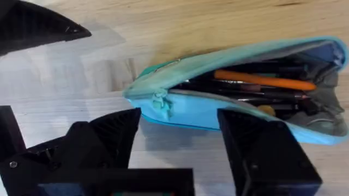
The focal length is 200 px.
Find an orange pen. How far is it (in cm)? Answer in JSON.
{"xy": [265, 79], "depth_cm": 22.0}
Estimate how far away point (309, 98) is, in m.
0.22
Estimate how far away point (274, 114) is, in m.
0.23
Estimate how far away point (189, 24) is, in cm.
26.9
